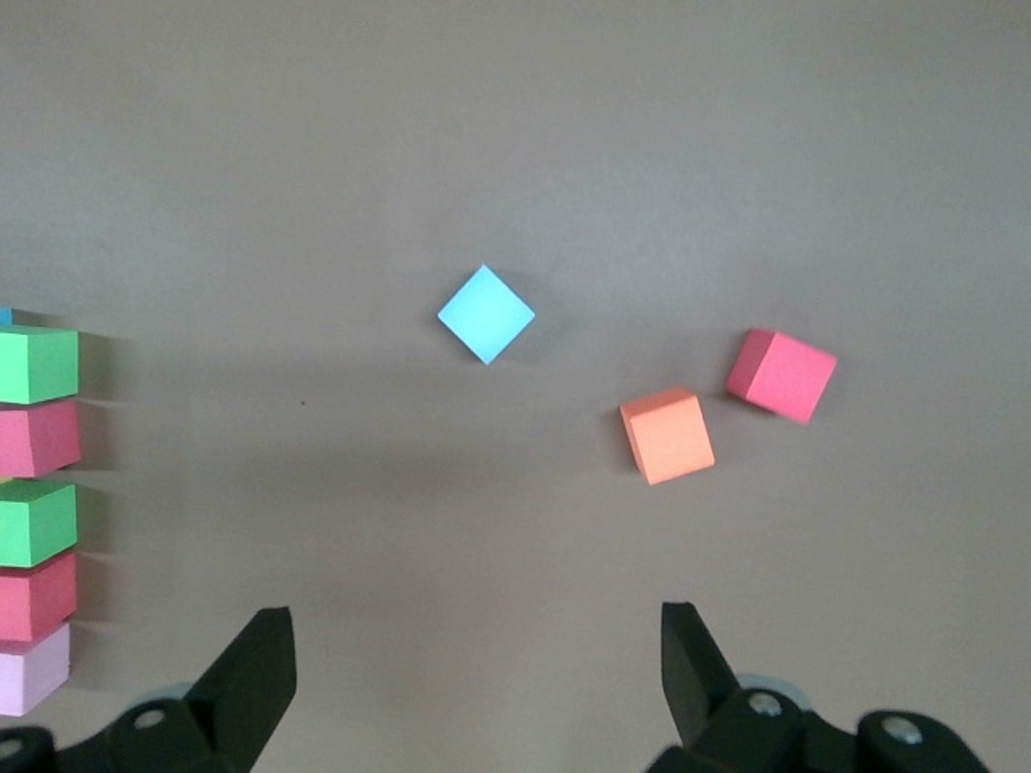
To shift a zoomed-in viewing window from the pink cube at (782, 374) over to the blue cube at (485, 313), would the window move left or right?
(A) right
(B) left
(B) left
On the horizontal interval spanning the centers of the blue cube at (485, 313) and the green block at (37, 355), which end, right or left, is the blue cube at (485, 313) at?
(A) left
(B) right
(B) right
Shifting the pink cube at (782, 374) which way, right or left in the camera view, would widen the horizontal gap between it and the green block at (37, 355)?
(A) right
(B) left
(A) right
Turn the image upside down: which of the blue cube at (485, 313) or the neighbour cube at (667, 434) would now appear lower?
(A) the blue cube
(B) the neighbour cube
(A) the blue cube
